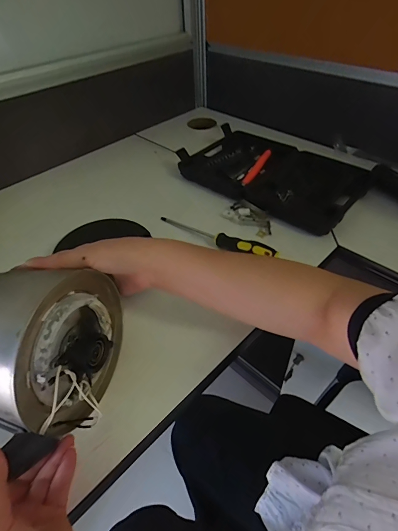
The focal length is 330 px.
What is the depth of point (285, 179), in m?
0.651
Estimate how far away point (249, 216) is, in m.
0.568
